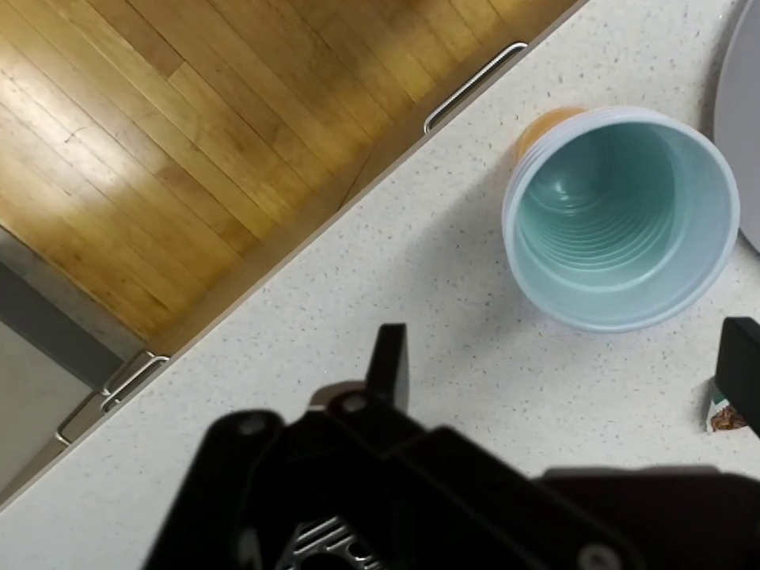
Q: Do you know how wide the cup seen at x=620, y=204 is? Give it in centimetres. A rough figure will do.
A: Around 9 centimetres, I'd say.
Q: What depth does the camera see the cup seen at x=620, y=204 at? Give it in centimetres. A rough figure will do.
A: Depth: 32 centimetres.
